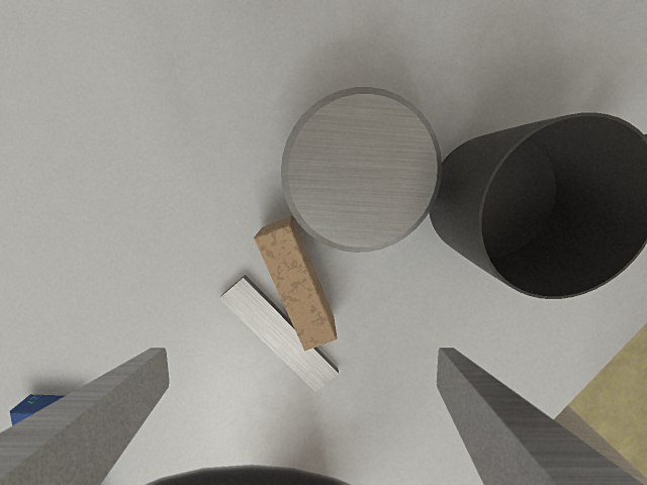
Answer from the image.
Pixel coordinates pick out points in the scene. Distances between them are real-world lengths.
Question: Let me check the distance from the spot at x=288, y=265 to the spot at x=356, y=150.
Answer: 0.072 m

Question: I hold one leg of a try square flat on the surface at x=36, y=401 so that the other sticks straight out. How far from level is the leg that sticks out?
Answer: 0°

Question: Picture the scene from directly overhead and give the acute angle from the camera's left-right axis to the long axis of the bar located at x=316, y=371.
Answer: 49°

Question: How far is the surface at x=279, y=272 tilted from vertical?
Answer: 90°

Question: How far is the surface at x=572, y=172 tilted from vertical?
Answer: 2°

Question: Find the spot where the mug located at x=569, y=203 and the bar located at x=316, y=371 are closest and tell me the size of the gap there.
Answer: 0.113 m

